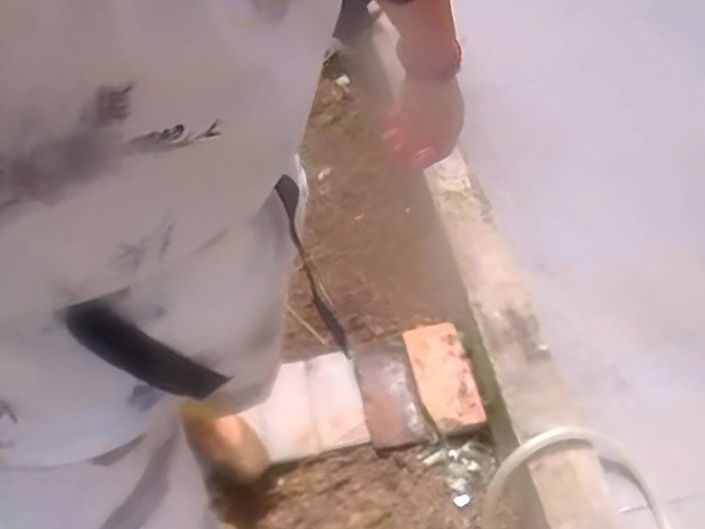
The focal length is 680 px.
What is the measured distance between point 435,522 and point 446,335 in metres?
0.375

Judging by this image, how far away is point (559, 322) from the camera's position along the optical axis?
1.532 m

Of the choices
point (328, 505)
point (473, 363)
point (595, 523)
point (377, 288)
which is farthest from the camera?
point (377, 288)

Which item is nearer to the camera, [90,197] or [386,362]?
[90,197]

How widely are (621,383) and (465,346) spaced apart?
356mm

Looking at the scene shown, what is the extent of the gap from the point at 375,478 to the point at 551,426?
348 millimetres

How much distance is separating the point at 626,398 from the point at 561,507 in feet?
1.321

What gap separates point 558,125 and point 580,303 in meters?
0.466

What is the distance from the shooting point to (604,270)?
1.644 m

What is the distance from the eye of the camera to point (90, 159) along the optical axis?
270 mm

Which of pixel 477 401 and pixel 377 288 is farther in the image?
pixel 377 288

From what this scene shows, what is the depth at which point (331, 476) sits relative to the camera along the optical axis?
1.301 m

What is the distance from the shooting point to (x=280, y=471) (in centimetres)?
128.7

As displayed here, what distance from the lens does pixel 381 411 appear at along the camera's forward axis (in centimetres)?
136.4

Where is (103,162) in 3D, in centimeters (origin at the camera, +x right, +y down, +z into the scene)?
(-10.0, -4.1, 27.4)

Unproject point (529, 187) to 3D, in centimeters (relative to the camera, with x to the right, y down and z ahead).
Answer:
(44.0, -19.1, 169.3)

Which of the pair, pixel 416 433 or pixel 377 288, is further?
pixel 377 288

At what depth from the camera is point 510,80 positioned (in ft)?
5.789

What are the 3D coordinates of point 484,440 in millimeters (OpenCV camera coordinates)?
(264, 352, 1362)

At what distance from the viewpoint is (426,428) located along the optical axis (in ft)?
4.397

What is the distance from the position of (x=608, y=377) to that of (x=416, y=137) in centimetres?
97.0

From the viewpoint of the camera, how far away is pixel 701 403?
1447 millimetres

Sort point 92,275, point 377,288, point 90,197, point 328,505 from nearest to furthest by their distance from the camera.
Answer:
1. point 90,197
2. point 92,275
3. point 328,505
4. point 377,288
